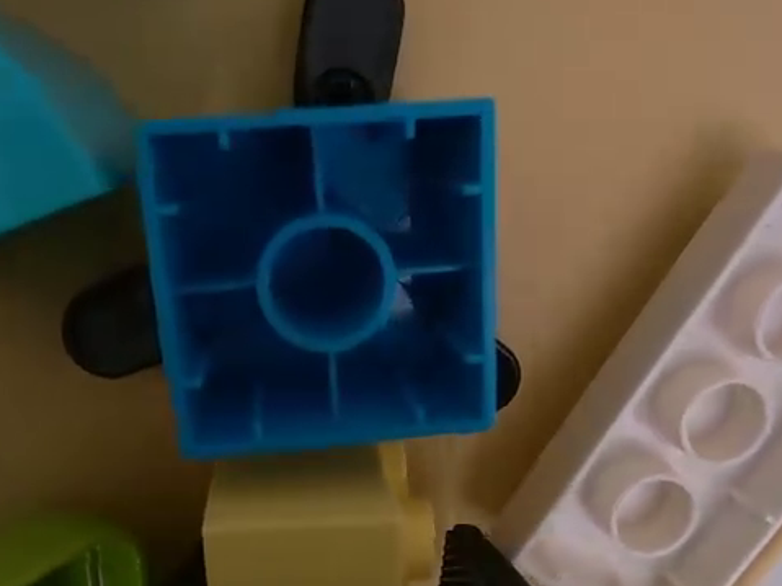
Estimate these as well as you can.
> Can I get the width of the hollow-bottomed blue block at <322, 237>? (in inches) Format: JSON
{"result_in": 1.3}
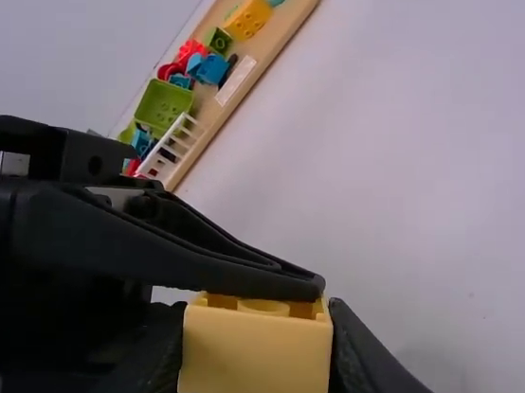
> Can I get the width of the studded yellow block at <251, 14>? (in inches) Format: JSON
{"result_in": 1.5}
